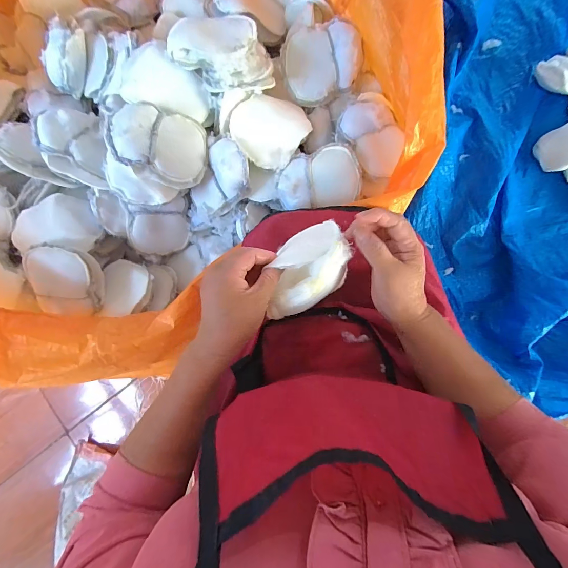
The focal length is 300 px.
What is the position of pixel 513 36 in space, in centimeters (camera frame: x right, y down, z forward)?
(59.9, -64.6, 77.5)

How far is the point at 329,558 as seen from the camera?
0.538 ft

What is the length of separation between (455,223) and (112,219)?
84.2 cm

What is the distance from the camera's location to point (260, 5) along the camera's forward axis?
70.5 cm

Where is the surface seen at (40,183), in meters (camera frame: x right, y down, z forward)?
(-0.514, -0.212, 0.628)

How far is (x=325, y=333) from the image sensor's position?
439 millimetres

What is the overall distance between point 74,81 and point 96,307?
515mm

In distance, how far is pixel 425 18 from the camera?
471mm

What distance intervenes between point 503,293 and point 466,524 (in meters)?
0.72

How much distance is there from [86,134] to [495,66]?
3.335 ft

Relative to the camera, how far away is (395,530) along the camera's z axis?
0.588 feet

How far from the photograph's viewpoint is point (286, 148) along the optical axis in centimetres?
63.2

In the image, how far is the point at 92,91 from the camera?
709mm

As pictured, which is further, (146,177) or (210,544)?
(146,177)

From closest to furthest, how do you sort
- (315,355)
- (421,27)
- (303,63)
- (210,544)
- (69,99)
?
(210,544)
(315,355)
(421,27)
(303,63)
(69,99)

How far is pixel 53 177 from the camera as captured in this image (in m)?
0.62

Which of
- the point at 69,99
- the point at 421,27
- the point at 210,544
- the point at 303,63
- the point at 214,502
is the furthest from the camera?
the point at 69,99

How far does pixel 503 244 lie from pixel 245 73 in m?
0.73

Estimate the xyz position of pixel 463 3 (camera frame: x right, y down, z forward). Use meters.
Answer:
(0.438, -0.684, 0.725)

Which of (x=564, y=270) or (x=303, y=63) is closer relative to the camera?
(x=303, y=63)

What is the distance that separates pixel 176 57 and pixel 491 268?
0.86 meters

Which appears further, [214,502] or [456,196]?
[456,196]

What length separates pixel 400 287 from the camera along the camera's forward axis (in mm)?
326
